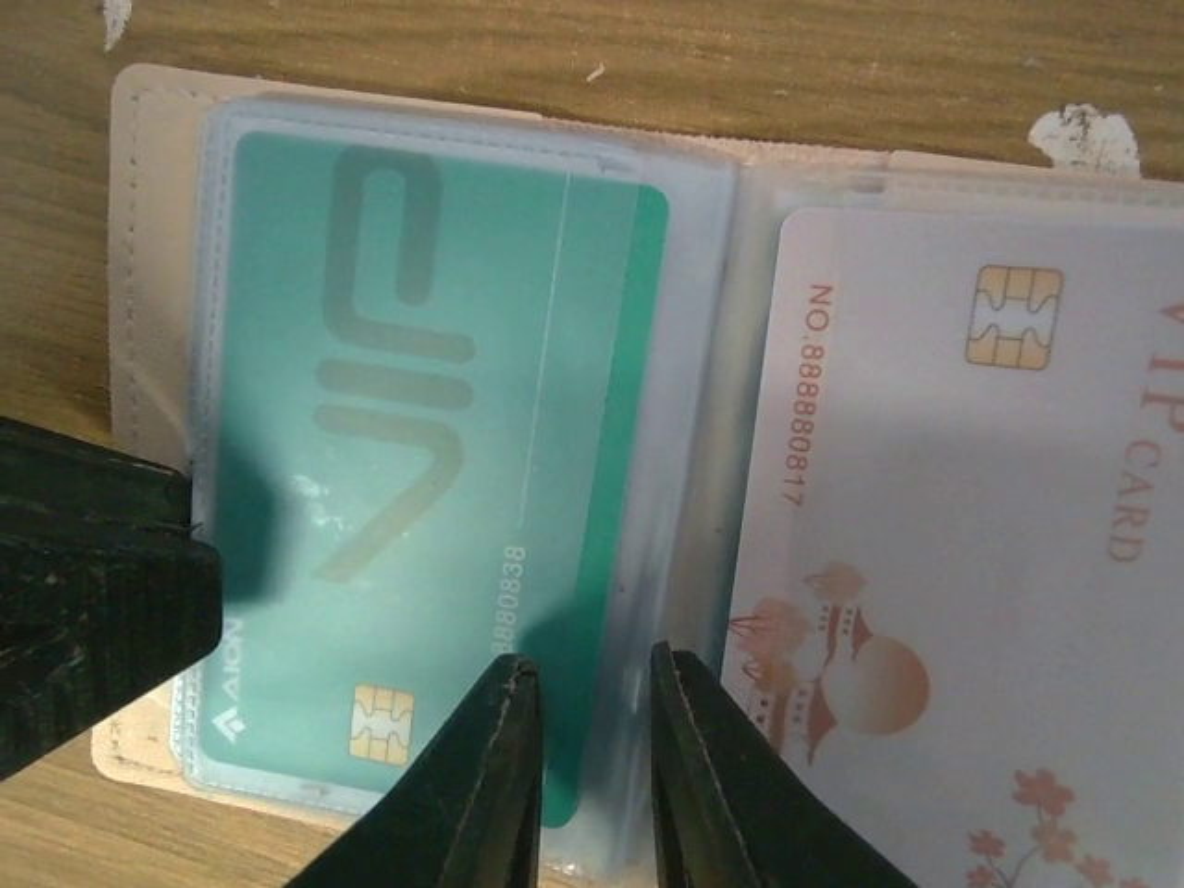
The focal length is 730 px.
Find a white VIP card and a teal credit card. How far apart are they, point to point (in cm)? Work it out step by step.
White VIP card: pixel (955, 629), depth: about 8.5 cm
Teal credit card: pixel (430, 319), depth: about 9.0 cm
Offset in the image plane: about 7.3 cm
Depth offset = 9.0 - 8.5 = 0.5 cm
Straight-line distance = sqrt(offset in the image plane^2 + depth offset^2) = sqrt(7.3^2 + 0.5^2) = 7.3 cm
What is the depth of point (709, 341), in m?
0.089
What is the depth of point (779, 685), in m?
0.090
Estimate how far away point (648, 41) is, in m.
0.094
